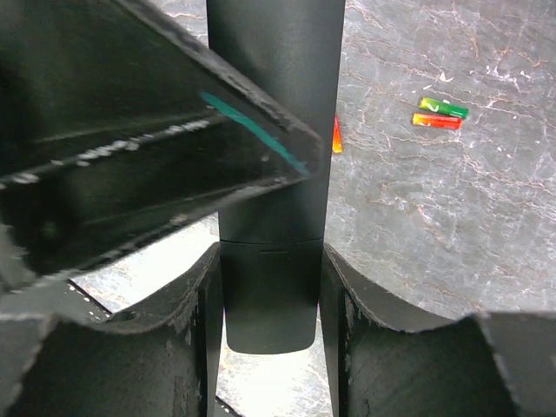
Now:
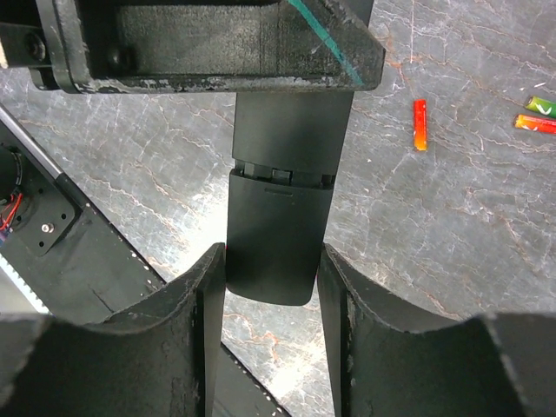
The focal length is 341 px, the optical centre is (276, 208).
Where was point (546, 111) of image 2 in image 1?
[434, 109]
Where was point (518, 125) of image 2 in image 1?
[415, 122]
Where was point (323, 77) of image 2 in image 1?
moved
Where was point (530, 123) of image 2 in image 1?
[424, 120]
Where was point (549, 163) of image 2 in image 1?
[445, 153]
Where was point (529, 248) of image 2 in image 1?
[440, 228]
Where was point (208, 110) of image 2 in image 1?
hidden
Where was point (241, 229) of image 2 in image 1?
moved
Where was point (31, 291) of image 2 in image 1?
out of view
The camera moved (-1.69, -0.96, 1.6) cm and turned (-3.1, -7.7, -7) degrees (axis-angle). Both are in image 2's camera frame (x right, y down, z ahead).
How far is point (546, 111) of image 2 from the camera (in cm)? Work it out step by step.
Same point in image 1: (434, 109)
Lens distortion: small
With the camera's turn undone = (434, 109) rotated by (3.1, 7.7, 7) degrees = (511, 105)
Parallax in x = 511 - 546 = -35 px
Pixels from centre = 511 - 276 = 235 px
Depth = (focal length · move right - pixels from centre · move ahead) / parallax = (341 · (-1.69) - 235 · 1.6) / (-35) = (-576.29 - 376) / (-35) = -952.29 / (-35) = 27.2 cm
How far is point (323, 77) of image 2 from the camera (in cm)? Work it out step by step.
Same point in image 1: it moved, so can't triangulate
Depth ≈ 9.6 cm
